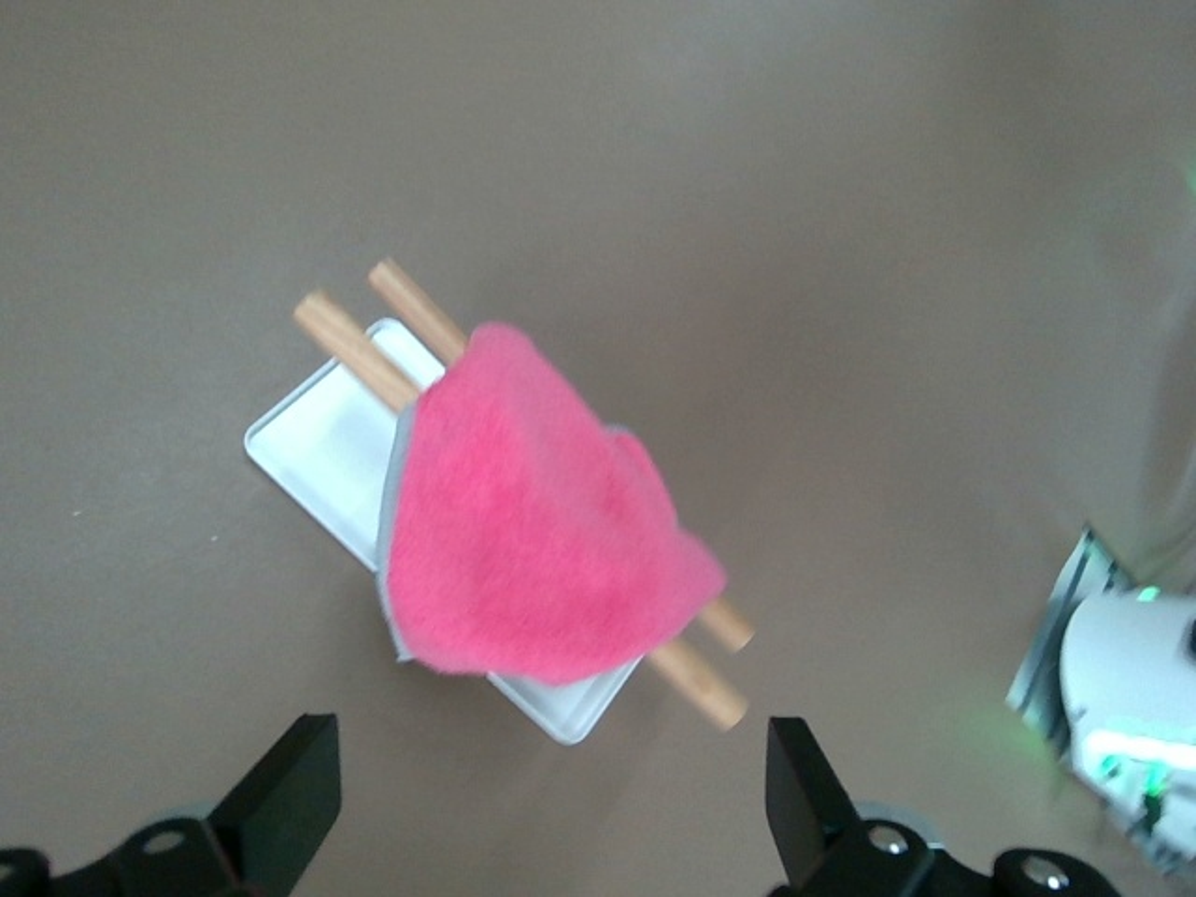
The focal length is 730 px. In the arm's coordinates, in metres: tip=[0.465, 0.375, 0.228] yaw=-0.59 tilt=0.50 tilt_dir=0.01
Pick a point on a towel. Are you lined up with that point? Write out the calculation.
Towel: pixel (533, 533)
Where the gripper would land: (448, 677)
Error right in the picture ≈ 0.025 m
Error up in the picture ≈ 0.053 m
Picture right, in the arm's axes = (cos(yaw), sin(yaw)) = (cos(-0.59), sin(-0.59)) = (0.831, -0.556)
Picture up, in the arm's axes = (-sin(yaw), cos(yaw)) = (0.556, 0.831)
Move = error right × picture right + error up × picture up = 0.025 × (0.831, -0.556) + 0.053 × (0.556, 0.831) = (0.050, 0.030) m
Goal = tip + move = (0.465, 0.375) + (0.050, 0.030) = (0.515, 0.405) m
Length of the move = √(0.050² + 0.030²) = 0.058 m
Lined up (within 0.02 m)? 0.058 ≥ 0.02, so no
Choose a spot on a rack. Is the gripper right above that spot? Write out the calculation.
Rack: pixel (326, 438)
Where the gripper would land: (448, 677)
Error right in the picture ≈ -0.042 m
Error up in the picture ≈ 0.111 m
Picture right, in the arm's axes = (cos(yaw), sin(yaw)) = (cos(-0.59), sin(-0.59)) = (0.831, -0.556)
Picture up, in the arm's axes = (-sin(yaw), cos(yaw)) = (0.556, 0.831)
Move = error right × picture right + error up × picture up = -0.042 × (0.831, -0.556) + 0.111 × (0.556, 0.831) = (0.027, 0.116) m
Goal = tip + move = (0.465, 0.375) + (0.027, 0.116) = (0.492, 0.491) m
Length of the move = √(0.027² + 0.116²) = 0.119 m
Lined up (within 0.02 m)? 0.119 ≥ 0.02, so no
